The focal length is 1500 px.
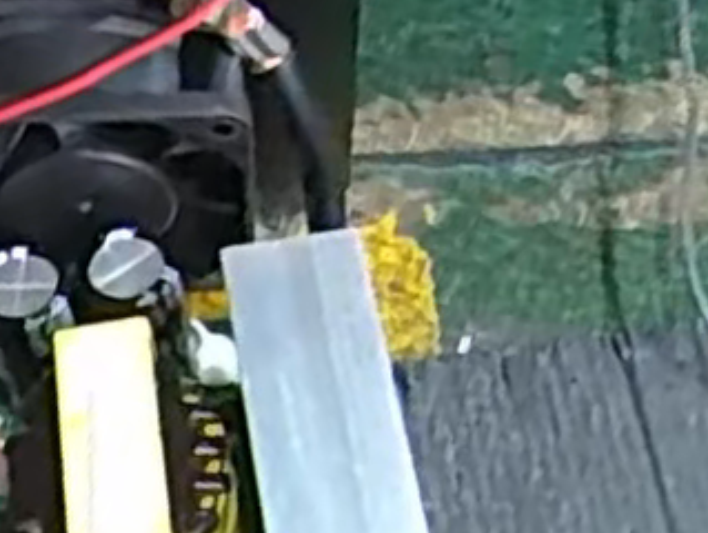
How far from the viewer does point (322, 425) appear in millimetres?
230

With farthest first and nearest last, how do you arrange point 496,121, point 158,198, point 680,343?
point 496,121
point 680,343
point 158,198

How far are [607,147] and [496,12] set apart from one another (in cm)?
5.0

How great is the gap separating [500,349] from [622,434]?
0.100 ft

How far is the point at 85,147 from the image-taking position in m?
0.258

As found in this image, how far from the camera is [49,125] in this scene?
0.816 ft

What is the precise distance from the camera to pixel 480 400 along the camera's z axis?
293 millimetres

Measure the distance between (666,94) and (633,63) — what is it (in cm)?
1.3

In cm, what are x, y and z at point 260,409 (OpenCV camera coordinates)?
(-1.4, 2.2, 23.3)

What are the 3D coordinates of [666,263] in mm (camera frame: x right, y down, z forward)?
(66, -1, 313)

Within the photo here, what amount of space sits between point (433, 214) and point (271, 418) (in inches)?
4.04

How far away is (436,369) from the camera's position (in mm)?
298

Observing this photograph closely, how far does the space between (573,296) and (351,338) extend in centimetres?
8.7

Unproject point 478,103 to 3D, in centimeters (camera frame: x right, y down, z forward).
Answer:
(2.8, -3.7, 34.3)

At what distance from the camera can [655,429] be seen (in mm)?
289

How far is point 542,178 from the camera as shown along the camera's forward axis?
1.078 feet

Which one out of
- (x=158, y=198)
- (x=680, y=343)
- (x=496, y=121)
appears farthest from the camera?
(x=496, y=121)

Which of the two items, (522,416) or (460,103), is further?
(460,103)

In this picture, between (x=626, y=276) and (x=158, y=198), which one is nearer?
(x=158, y=198)

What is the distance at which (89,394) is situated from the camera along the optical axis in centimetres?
23.1

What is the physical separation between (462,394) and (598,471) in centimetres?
3.1

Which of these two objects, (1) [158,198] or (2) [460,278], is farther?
(2) [460,278]

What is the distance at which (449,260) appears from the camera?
316 mm
